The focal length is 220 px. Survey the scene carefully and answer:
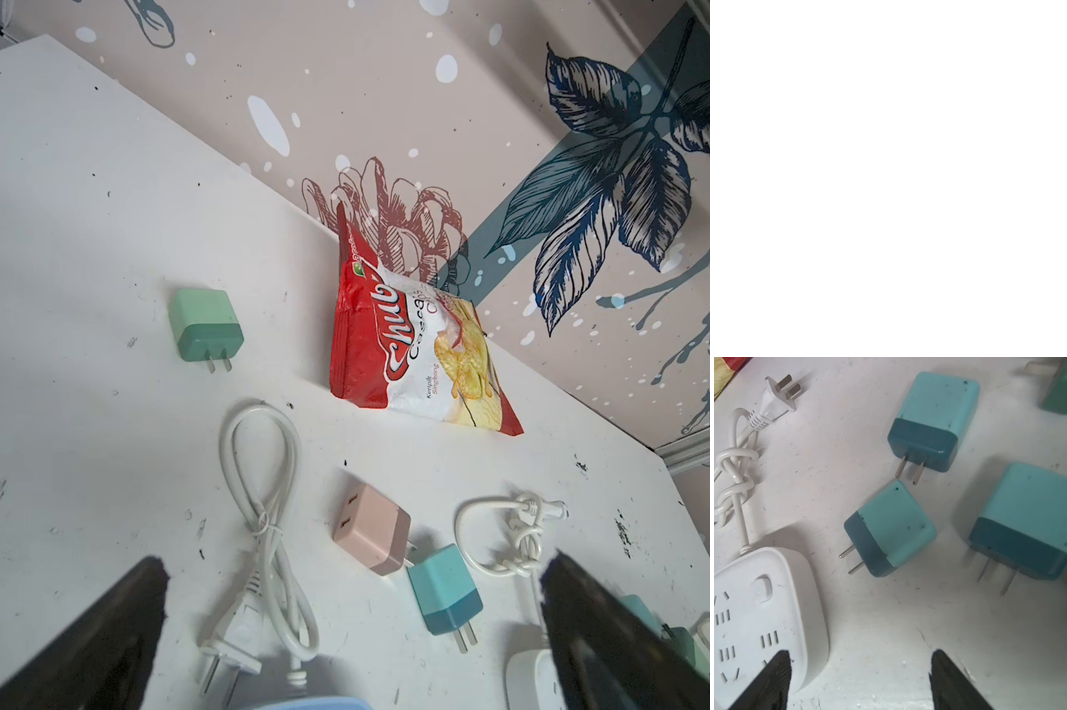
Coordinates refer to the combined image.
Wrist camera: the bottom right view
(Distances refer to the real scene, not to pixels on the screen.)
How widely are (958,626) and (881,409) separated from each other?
0.514ft

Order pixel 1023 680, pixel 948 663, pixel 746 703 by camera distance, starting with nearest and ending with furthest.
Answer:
pixel 746 703 → pixel 948 663 → pixel 1023 680

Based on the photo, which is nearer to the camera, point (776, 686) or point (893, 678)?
point (776, 686)

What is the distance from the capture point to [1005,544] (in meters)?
0.116

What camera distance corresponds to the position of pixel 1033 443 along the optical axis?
0.143 m

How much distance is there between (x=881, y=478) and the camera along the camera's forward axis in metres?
0.166

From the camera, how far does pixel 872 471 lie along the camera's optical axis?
0.552 feet

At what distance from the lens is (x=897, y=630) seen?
0.148 meters

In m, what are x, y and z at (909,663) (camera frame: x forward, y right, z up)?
(0.143, 0.011, -0.079)

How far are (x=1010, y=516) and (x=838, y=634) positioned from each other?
131mm

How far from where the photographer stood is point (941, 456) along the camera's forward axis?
13.5 centimetres

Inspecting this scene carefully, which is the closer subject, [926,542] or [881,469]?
[926,542]

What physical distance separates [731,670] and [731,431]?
7.15 inches

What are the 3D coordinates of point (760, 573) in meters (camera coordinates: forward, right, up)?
(0.146, -0.094, -0.027)

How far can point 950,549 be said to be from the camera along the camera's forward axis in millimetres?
147

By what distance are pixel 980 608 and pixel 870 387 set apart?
17.4cm

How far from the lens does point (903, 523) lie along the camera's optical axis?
0.131m
